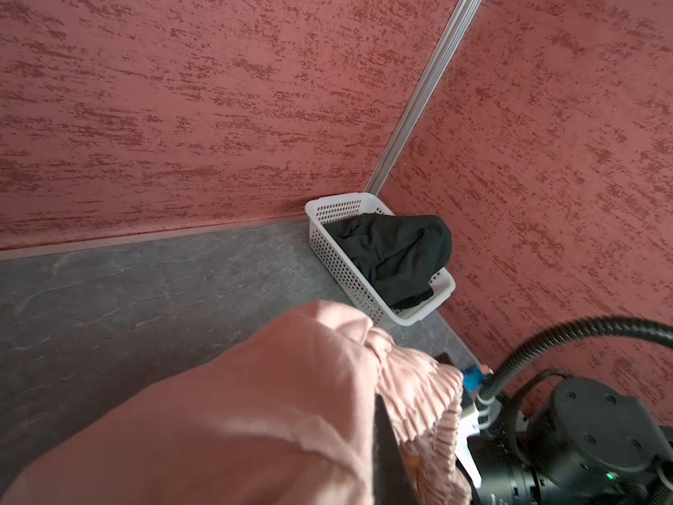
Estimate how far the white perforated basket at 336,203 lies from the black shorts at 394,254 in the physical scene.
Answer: ~19.5 cm
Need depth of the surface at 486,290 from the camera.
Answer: ~71.5 cm
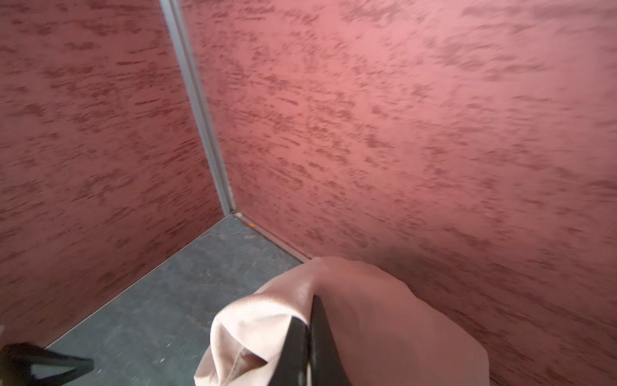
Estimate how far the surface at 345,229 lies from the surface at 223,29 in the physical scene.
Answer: ~51.8 cm
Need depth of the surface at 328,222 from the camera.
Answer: ~57.3 cm
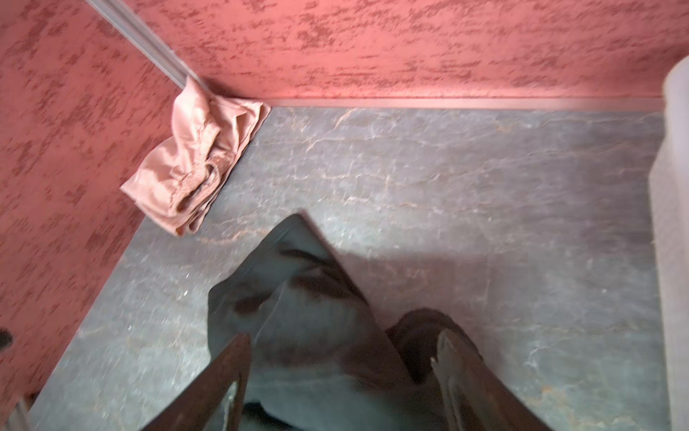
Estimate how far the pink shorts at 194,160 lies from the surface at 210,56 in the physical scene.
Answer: ~22.2 cm
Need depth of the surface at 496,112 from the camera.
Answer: ~33.4 cm
